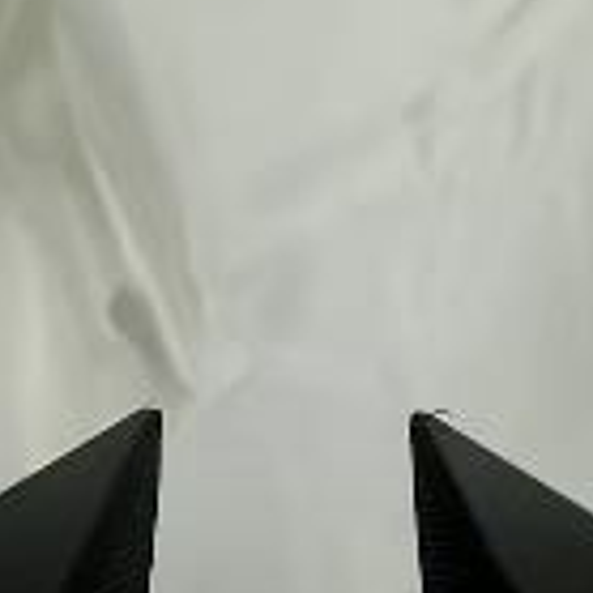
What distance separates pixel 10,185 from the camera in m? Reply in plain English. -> That's 0.254 m.
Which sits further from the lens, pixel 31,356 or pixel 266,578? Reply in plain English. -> Pixel 266,578 is the farther one.
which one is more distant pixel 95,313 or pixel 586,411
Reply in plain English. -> Pixel 586,411 is the farther one.
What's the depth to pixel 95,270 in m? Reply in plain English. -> Close to 0.282 m.
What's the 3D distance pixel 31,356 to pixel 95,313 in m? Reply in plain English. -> 0.022 m
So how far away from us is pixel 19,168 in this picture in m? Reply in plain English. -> I'd say 0.254 m.
